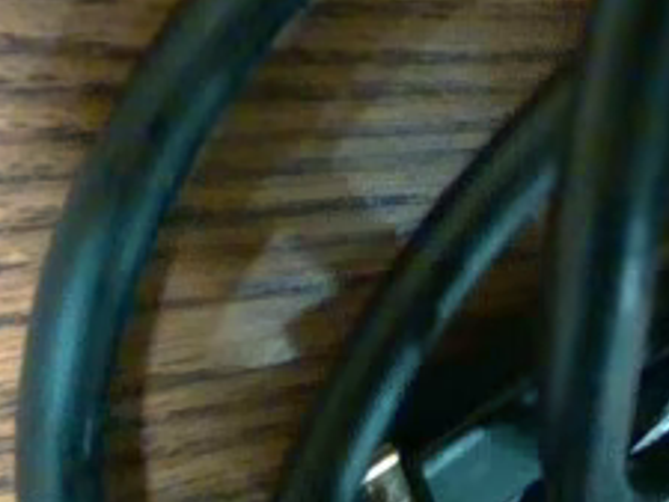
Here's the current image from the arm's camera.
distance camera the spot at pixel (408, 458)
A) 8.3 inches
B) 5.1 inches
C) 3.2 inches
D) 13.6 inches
C)
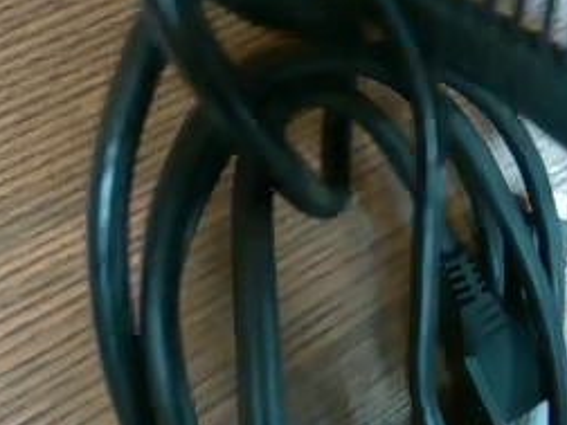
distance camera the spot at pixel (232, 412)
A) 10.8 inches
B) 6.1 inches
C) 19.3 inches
B)
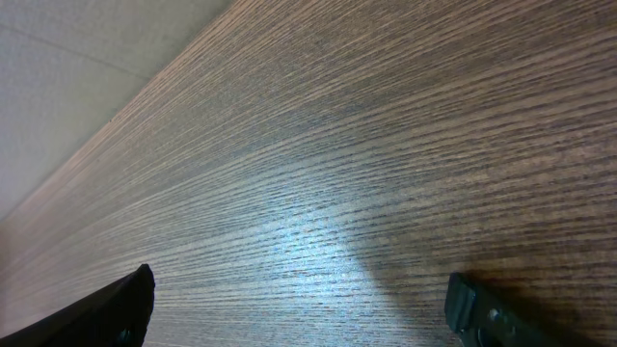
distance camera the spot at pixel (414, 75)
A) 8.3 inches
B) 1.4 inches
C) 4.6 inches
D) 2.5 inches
C)
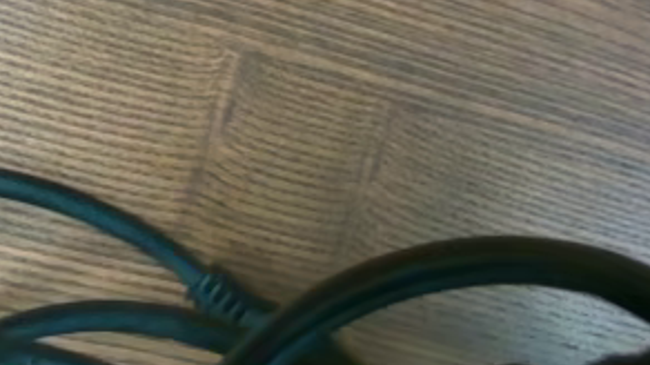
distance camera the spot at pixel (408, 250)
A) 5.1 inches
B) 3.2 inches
A)
